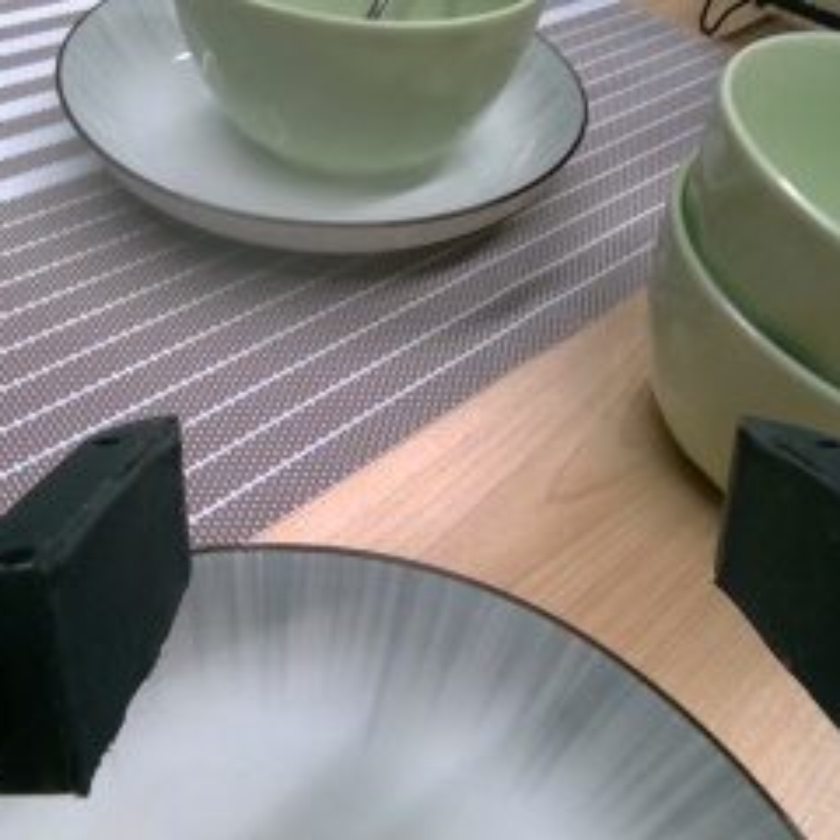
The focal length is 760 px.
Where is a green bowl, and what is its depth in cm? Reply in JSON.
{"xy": [358, 96], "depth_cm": 21.4}
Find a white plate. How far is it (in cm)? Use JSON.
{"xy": [138, 99], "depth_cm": 26.9}
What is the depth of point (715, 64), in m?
0.372
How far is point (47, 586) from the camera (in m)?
0.065
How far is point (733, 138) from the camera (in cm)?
14.6
